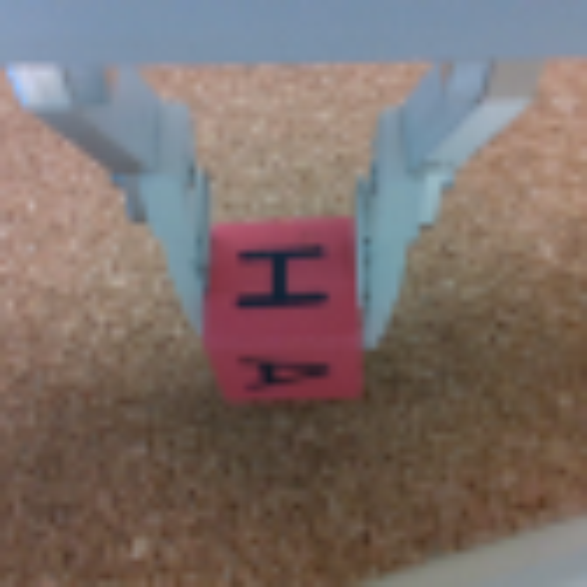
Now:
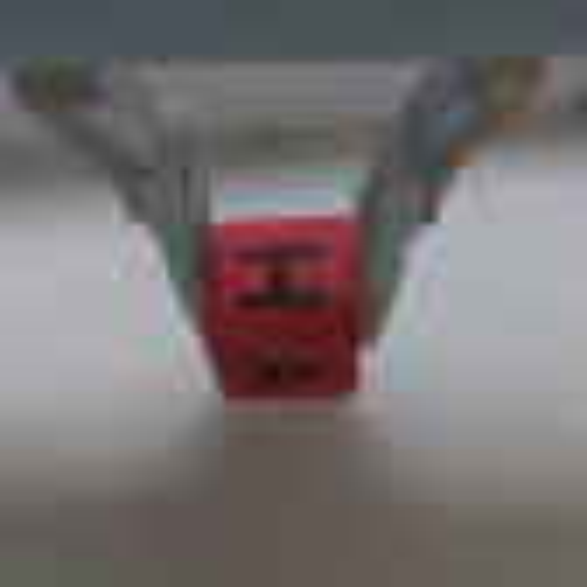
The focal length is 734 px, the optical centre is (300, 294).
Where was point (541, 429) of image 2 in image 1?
out of view
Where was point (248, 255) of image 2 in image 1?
moved
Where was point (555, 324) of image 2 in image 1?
out of view
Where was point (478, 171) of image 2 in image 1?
out of view
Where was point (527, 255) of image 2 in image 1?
out of view
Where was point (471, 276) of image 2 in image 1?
out of view
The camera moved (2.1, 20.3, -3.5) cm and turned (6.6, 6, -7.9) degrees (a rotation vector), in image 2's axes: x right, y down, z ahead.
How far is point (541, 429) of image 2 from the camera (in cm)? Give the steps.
In image 1: out of view, so can't triangulate
Depth by eye ≈ 21.8 cm
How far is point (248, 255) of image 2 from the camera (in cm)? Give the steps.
In image 1: it moved, so can't triangulate
Depth by eye ≈ 18.7 cm
